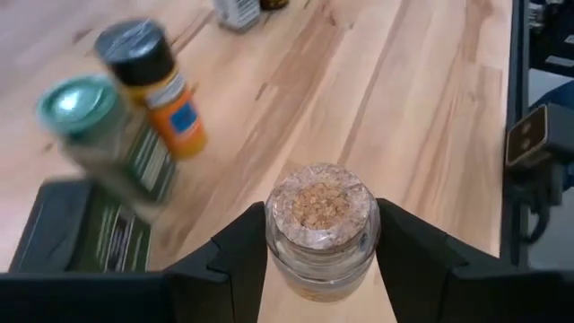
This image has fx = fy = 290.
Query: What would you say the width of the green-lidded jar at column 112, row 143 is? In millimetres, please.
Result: 48mm
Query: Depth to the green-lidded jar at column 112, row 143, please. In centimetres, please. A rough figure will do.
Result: 17cm
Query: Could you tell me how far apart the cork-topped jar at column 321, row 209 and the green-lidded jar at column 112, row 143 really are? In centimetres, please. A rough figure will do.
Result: 15cm
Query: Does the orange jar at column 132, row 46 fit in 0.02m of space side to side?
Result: nope
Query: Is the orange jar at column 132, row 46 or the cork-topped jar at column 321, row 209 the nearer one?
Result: the cork-topped jar
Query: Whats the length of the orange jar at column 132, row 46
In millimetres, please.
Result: 117mm
